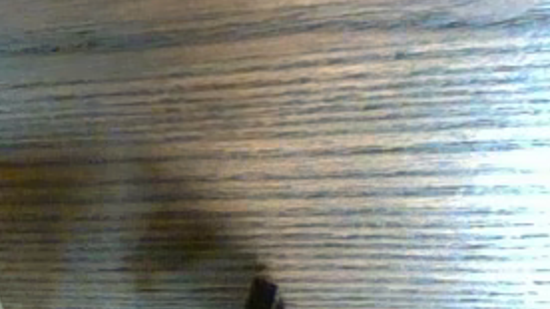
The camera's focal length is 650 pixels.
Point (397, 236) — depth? 93mm
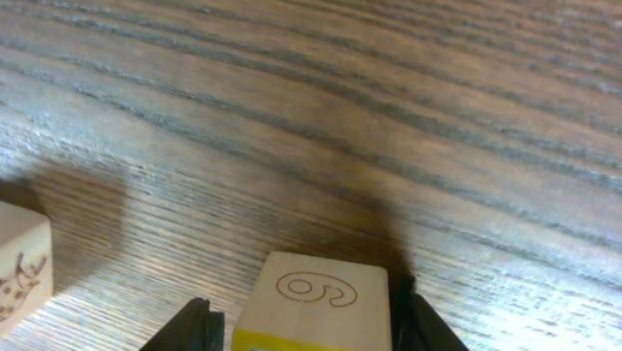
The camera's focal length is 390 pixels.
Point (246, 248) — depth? 103mm
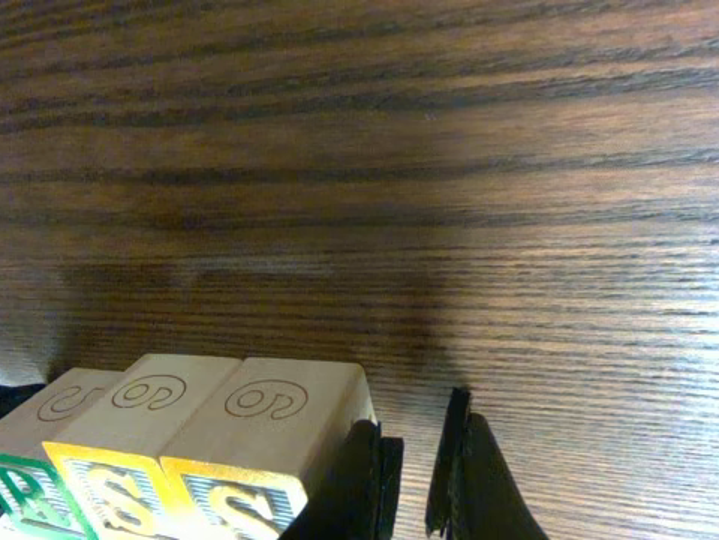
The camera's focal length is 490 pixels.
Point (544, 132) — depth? 72mm
